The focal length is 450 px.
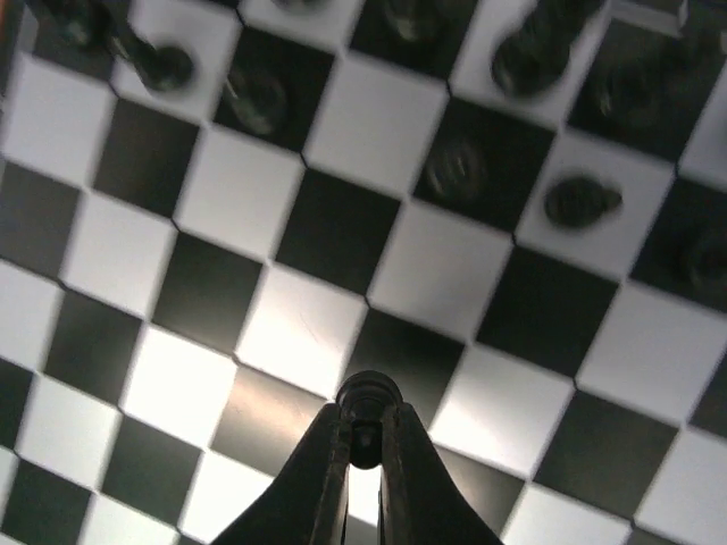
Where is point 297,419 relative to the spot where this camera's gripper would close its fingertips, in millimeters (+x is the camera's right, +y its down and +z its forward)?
(-22, 13, 41)

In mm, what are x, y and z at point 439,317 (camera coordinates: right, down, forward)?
(22, 13, 128)

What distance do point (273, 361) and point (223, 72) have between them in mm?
87

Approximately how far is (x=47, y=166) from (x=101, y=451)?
0.095m

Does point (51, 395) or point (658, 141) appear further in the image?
point (51, 395)

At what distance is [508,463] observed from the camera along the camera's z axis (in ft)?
0.426

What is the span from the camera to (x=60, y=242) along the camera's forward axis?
14.1 cm

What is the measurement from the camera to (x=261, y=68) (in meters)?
0.127

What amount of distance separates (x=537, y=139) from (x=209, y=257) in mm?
100

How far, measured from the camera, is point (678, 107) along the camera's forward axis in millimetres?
113

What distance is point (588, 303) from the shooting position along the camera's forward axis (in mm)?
122

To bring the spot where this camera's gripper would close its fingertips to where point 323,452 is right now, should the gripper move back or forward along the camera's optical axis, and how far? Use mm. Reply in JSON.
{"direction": "back", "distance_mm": 28}

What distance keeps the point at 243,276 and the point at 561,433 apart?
104mm

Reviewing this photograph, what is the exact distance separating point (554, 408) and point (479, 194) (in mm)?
64

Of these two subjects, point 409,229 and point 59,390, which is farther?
point 59,390

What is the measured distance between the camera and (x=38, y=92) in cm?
13.7

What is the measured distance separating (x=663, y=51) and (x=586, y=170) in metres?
0.034

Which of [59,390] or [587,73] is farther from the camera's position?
[59,390]

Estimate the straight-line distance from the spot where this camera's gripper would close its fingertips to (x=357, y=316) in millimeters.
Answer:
40

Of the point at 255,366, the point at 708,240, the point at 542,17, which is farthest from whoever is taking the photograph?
the point at 255,366

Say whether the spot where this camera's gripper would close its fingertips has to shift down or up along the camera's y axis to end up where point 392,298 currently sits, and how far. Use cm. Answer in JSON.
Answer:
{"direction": "up", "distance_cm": 2.5}

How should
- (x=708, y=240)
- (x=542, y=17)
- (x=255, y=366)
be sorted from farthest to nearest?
1. (x=255, y=366)
2. (x=708, y=240)
3. (x=542, y=17)

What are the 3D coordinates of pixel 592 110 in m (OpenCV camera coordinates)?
(0.060, -0.042, 0.116)

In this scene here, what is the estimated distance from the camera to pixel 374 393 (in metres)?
0.092

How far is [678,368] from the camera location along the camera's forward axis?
12.1 centimetres

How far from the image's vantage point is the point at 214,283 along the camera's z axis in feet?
0.445

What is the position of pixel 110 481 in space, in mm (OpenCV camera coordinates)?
(-85, 72, 148)
